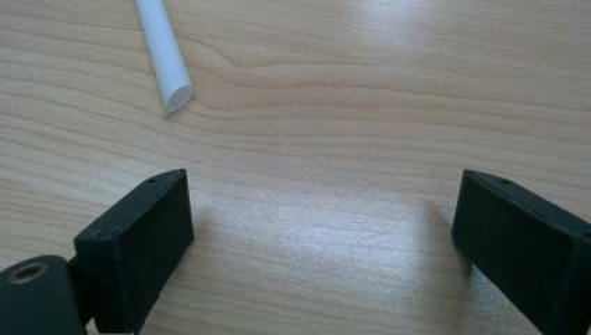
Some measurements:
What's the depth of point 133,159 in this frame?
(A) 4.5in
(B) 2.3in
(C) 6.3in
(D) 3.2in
A
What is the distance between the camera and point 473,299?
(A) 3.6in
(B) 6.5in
A
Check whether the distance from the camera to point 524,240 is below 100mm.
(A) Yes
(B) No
A
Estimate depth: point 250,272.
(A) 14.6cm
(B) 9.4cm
B
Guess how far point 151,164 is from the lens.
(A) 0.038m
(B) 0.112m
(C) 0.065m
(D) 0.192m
B
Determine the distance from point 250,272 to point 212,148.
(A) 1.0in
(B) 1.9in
B
